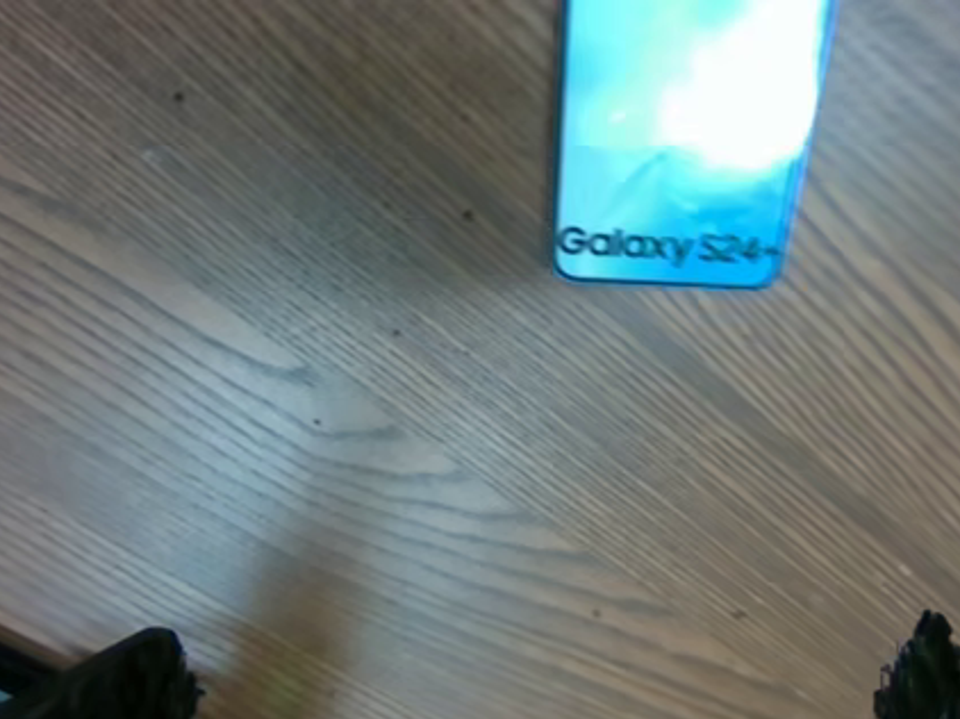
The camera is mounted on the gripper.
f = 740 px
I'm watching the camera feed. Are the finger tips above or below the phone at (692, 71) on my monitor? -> below
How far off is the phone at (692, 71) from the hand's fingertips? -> 18 cm
